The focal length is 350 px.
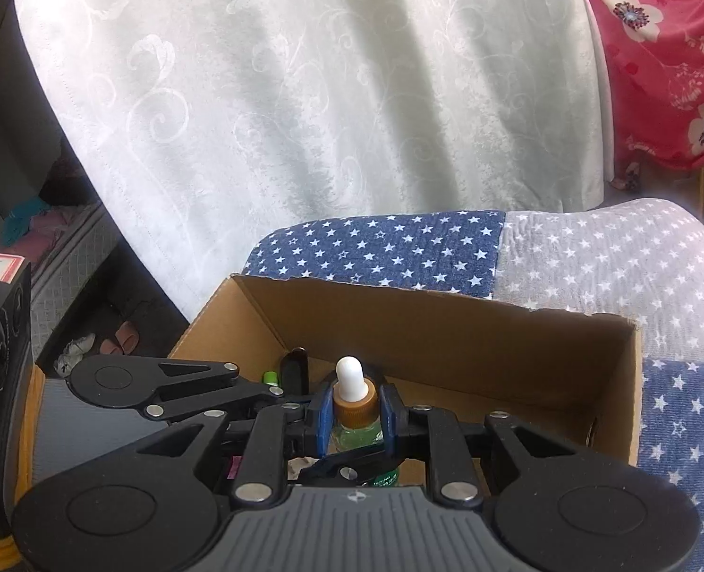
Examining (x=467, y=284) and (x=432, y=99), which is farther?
(x=432, y=99)

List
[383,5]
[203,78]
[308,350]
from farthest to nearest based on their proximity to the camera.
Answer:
[383,5] → [203,78] → [308,350]

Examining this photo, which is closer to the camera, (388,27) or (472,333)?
(472,333)

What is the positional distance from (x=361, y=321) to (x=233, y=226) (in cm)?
31.0

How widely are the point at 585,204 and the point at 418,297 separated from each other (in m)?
0.97

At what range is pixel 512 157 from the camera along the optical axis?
33.61 inches

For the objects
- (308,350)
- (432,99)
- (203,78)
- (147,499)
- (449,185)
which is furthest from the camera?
(449,185)

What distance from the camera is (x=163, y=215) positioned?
1.206 feet

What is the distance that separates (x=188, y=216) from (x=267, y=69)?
228 millimetres

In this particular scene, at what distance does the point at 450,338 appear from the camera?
0.703ft

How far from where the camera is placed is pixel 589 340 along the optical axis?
0.506 feet

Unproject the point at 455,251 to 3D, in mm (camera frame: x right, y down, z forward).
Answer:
(111, -37, 369)

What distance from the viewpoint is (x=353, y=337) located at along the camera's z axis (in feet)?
0.88

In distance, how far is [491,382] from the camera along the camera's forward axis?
0.23 metres

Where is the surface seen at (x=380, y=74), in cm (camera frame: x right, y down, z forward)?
(6.1, -46.4, 67.1)

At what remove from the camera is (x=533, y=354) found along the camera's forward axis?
0.607 feet

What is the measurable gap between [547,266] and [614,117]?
94.9 centimetres

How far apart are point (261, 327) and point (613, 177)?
1.18 metres

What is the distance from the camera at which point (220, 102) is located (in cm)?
39.7

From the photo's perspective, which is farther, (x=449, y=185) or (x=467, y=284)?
(x=449, y=185)

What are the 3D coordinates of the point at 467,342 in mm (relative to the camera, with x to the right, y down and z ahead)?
(72, 35, 208)

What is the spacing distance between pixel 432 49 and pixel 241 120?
463 millimetres

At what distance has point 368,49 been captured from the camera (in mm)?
626
